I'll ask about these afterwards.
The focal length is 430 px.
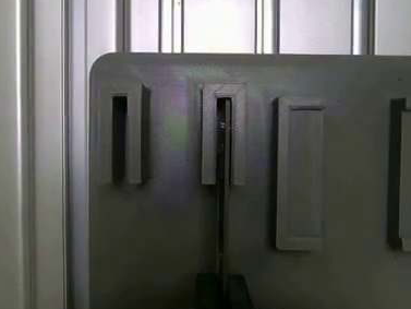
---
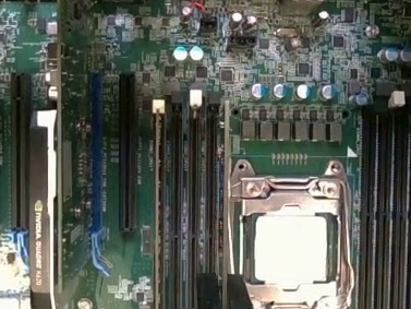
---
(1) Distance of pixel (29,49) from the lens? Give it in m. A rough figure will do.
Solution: Roughly 0.24m.
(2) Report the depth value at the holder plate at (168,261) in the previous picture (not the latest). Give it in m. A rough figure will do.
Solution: Roughly 0.17m.
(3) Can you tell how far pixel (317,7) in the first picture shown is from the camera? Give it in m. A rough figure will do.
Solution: Roughly 0.18m.
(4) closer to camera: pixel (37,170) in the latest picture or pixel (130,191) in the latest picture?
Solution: Pixel (37,170) in the latest picture.
